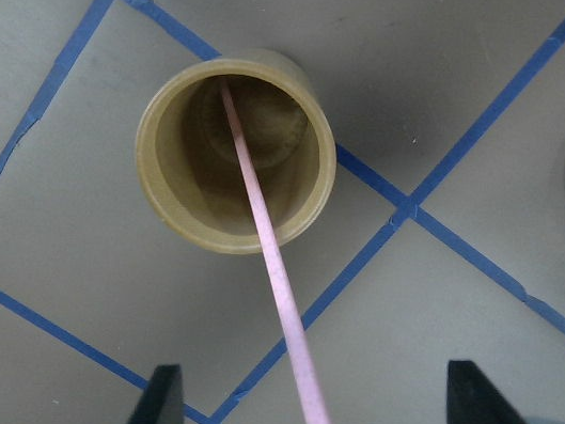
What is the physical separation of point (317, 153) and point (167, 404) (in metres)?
0.120

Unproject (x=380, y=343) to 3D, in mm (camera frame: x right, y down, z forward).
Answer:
(75, 100, 380)

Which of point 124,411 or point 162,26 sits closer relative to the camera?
point 162,26

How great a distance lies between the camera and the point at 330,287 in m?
0.365

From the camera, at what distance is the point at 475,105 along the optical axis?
317 millimetres

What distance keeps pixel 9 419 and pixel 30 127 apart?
25.2 cm

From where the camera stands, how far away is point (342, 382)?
1.292ft

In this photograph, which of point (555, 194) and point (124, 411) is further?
point (124, 411)

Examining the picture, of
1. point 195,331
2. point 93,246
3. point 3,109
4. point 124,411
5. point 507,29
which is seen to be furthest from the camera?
point 124,411

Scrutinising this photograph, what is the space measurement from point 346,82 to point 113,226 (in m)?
0.191

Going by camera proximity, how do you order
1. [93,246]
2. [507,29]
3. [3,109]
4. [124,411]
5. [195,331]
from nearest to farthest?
[507,29], [3,109], [93,246], [195,331], [124,411]

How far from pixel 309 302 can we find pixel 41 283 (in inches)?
7.91

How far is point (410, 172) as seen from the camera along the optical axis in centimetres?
33.3

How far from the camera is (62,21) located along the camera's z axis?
305mm

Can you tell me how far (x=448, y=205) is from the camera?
0.341 m

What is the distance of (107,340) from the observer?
15.17 inches

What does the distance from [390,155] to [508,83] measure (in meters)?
0.086

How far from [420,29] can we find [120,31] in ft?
0.615

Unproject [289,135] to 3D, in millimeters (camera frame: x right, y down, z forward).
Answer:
(5, -49, 314)

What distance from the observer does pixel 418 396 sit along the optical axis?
1.300ft

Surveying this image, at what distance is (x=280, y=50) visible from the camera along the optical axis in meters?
0.308

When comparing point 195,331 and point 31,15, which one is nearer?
point 31,15

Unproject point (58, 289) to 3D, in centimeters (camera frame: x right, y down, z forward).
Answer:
(-16.8, 5.9, 37.1)
